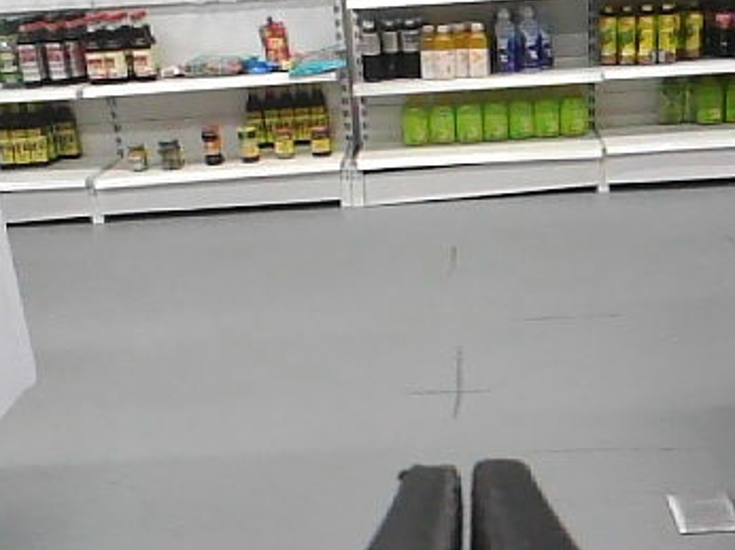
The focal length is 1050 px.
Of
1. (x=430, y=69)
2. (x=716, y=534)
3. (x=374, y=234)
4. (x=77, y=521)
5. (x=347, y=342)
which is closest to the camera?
(x=716, y=534)

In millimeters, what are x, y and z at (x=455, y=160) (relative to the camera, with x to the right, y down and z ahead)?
(315, -413, 3767)

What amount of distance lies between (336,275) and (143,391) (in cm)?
83.5

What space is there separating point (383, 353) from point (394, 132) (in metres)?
1.67

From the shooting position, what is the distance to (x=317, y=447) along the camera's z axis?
2.17 m

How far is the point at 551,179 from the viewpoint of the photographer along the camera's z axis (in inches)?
148.00

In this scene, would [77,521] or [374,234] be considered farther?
[374,234]

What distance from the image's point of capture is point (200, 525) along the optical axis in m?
1.94

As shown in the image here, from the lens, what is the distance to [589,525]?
1797mm

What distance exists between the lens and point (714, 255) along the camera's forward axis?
3.03 metres

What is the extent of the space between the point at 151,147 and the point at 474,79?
51.62 inches

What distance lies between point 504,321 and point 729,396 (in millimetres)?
672

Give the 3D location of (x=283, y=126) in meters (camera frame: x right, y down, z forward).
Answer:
(-0.310, -0.552, 3.941)

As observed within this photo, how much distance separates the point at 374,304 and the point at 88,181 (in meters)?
1.50

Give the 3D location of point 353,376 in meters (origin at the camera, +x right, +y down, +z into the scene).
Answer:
(-0.033, 0.240, 2.470)

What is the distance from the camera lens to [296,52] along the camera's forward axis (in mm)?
4093

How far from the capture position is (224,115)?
4129mm

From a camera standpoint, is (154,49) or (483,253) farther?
(154,49)

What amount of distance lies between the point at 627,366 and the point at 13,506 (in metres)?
1.33

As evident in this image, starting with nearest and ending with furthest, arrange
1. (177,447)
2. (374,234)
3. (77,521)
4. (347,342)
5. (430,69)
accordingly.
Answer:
(77,521) < (177,447) < (347,342) < (374,234) < (430,69)

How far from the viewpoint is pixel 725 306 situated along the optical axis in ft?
8.69

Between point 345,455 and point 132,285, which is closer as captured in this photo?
point 345,455

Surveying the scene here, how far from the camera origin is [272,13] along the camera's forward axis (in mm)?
4035
